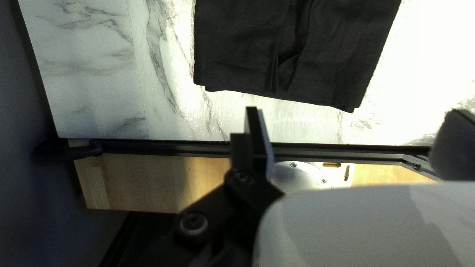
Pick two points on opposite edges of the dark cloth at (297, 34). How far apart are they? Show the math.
True size ≈ 23.7 cm
Edges: (194, 33), (386, 36)
Size in the image = √((386 − 194)² + (36 − 33)²) = 192 px
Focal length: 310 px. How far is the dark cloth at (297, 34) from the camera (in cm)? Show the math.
Distance from the camera = focal length × true size / size in the image = 310 × 23.7 / 192 = 38.3 cm
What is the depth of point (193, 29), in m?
0.418
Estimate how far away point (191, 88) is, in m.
0.456
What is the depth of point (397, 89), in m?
0.419
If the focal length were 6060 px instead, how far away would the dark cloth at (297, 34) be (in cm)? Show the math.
Distance from the camera = focal length × true size / size in the image = 6060 × 23.7 / 192 = 748.0 cm
